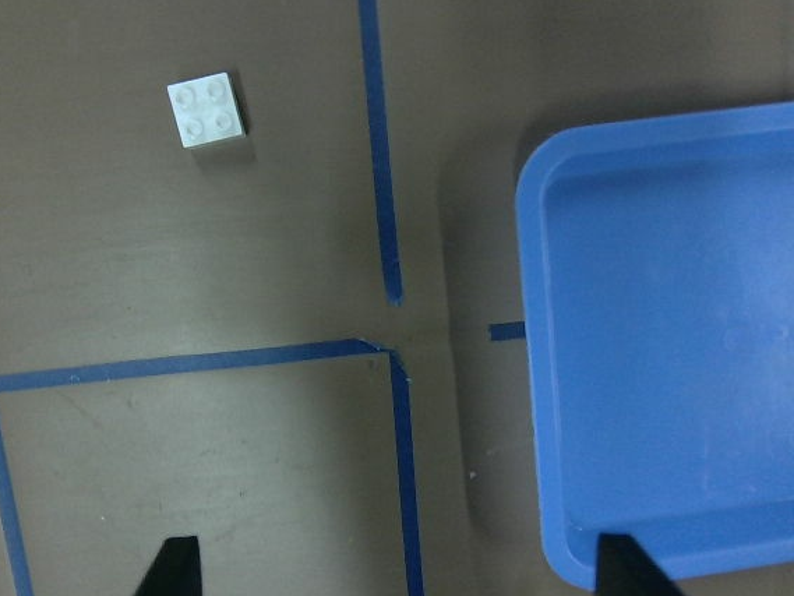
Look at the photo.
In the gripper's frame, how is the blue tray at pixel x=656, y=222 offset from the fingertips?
Right by 14.5 cm, then up by 8.4 cm, then forward by 18.0 cm

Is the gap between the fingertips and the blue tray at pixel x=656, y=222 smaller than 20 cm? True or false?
False

